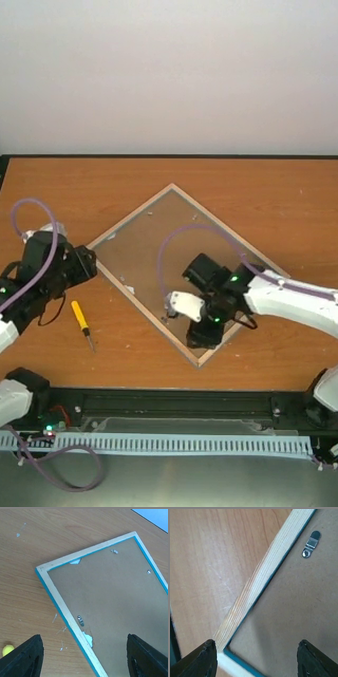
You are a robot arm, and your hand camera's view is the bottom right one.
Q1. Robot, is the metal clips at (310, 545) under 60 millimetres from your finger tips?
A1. nope

